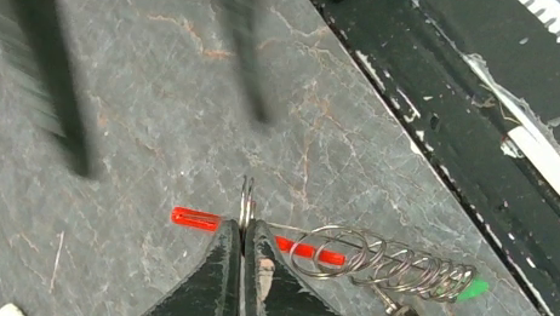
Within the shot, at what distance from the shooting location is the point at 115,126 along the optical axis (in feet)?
1.90

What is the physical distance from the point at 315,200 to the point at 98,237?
25.7cm

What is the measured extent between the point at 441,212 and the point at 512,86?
0.10 m

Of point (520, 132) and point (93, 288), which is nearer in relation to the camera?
point (520, 132)

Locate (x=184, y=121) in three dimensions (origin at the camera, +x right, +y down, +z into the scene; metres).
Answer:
(-0.097, -0.036, 0.525)

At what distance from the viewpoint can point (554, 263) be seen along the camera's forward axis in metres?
0.33

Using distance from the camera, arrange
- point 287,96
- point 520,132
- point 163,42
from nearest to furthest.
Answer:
1. point 520,132
2. point 287,96
3. point 163,42

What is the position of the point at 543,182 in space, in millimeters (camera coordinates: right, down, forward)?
(169, 16, 346)

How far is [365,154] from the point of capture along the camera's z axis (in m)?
0.41

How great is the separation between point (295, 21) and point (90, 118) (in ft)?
0.92

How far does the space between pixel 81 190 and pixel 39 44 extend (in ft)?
1.61

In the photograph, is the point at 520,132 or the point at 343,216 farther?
the point at 343,216

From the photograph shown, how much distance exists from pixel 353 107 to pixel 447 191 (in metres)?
0.10

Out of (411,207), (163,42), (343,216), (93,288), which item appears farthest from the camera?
(163,42)

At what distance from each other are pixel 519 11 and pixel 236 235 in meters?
0.33

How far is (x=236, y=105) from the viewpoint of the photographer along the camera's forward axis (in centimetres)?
49.6

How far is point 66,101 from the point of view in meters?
0.13

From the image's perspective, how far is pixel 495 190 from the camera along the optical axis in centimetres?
35.9

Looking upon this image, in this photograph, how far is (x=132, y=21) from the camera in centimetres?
61.4

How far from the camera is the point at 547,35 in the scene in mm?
365

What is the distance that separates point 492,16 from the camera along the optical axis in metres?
0.39

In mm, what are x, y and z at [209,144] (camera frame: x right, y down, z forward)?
(-69, -12, 502)

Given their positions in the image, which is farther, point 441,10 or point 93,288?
point 93,288
